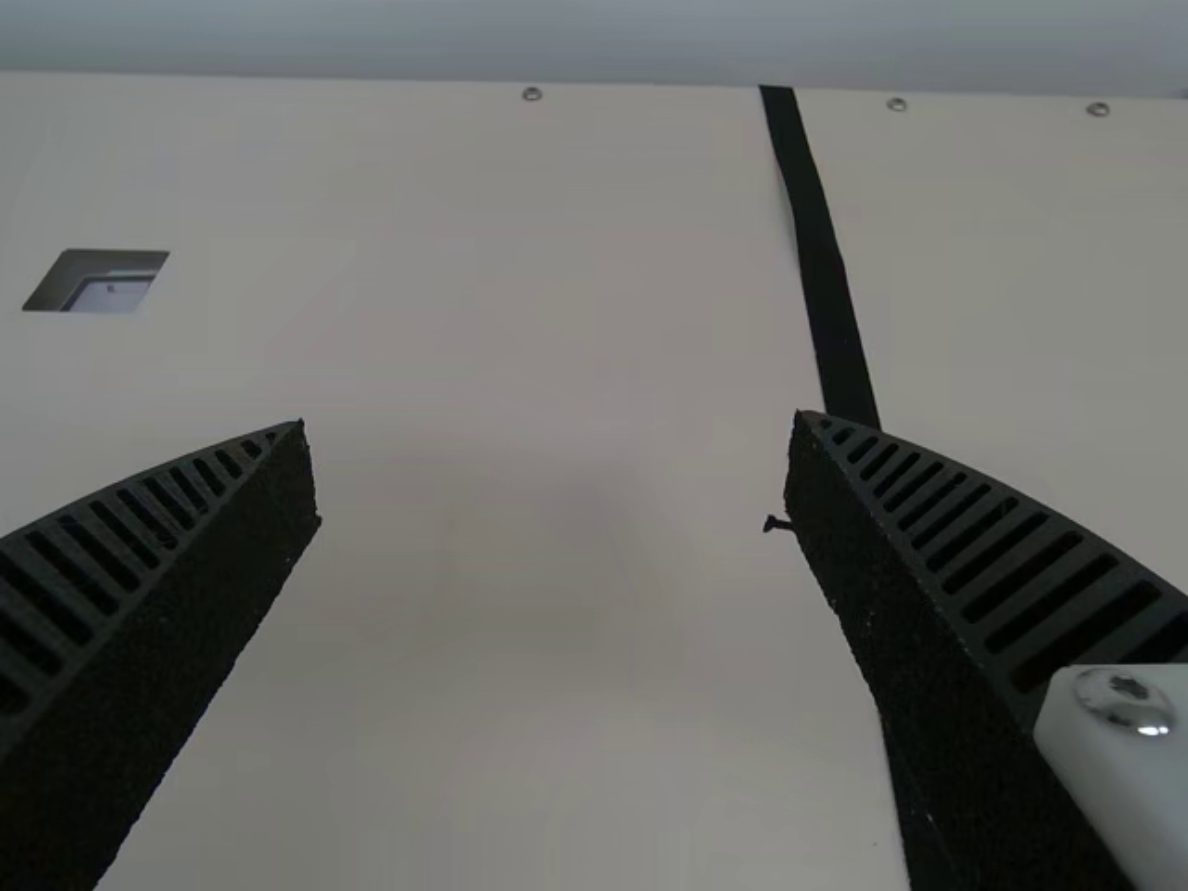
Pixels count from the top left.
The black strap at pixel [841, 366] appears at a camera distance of 358 mm.
